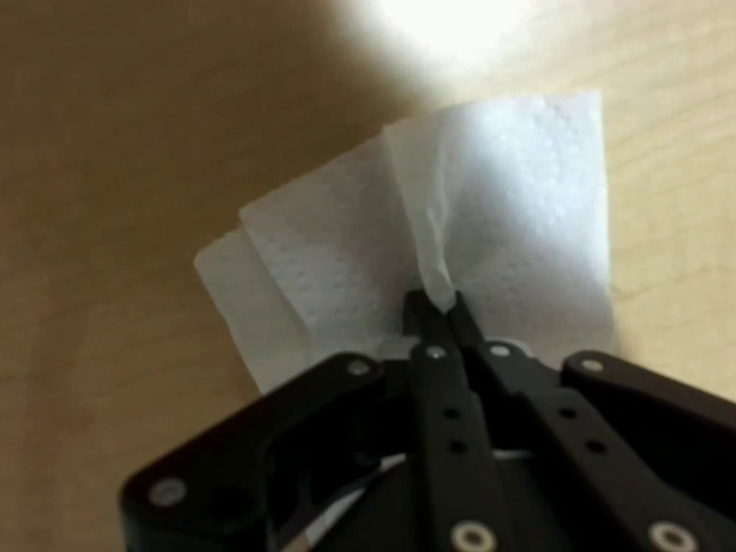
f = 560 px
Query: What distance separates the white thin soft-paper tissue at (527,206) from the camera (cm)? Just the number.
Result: 16.9
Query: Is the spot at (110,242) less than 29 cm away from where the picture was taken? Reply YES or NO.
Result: YES
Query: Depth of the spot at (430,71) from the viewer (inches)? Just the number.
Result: 6.3
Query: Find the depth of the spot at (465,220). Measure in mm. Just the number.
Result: 168
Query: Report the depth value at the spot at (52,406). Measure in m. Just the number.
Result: 0.169
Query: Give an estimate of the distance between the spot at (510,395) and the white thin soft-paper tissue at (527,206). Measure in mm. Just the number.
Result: 76
